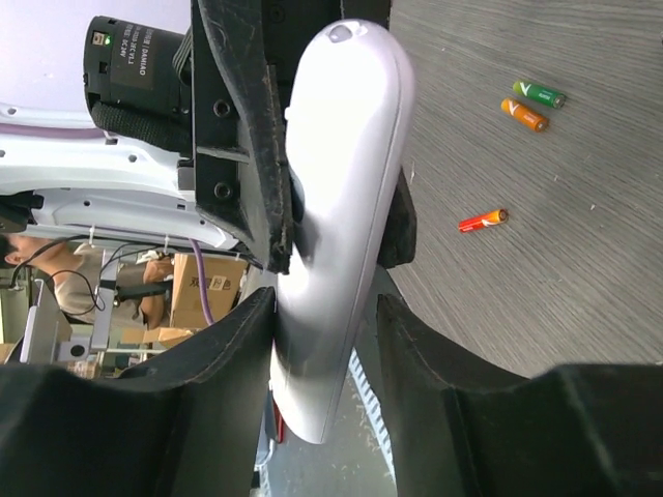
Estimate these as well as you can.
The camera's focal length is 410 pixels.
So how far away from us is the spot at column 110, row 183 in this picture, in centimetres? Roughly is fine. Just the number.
32
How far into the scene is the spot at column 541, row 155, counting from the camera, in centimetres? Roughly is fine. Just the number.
28
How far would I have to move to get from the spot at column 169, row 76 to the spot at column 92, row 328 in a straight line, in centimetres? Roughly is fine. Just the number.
72
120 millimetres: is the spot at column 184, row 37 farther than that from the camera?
Yes.
